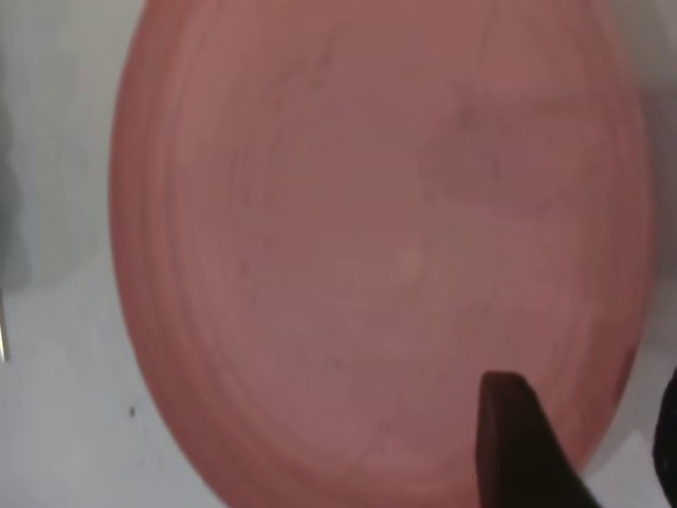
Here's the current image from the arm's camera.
Any idea how far the surface at (482, 232) is from the plate at (369, 243) in centimetres? No need to be exact.

~4 cm

Give an estimate of the distance between the surface at (59, 358) and the surface at (310, 301). [centimetres] No need to be exact.

~20 cm

Given 10 cm, is the plate at (369, 243) nearer the camera than that?

no

